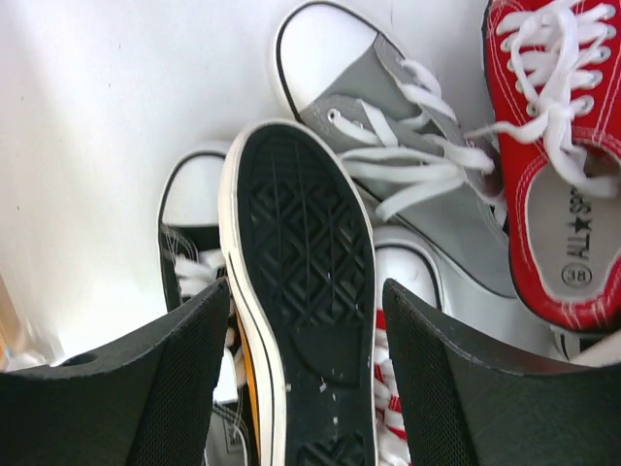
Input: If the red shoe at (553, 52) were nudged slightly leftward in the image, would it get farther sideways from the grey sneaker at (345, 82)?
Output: no
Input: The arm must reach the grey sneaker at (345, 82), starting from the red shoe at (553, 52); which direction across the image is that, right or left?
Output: left
